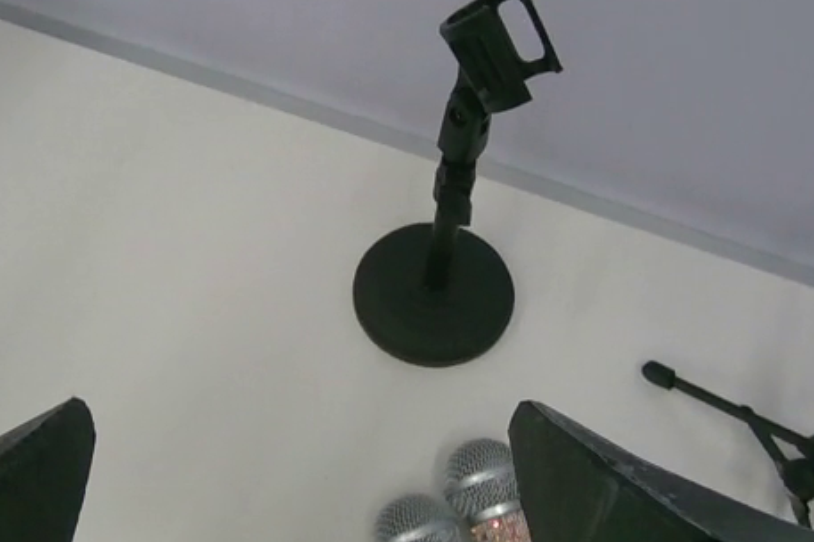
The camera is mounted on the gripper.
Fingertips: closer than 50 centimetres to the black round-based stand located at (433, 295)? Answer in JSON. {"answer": true}
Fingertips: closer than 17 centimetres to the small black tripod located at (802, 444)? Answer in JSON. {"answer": false}
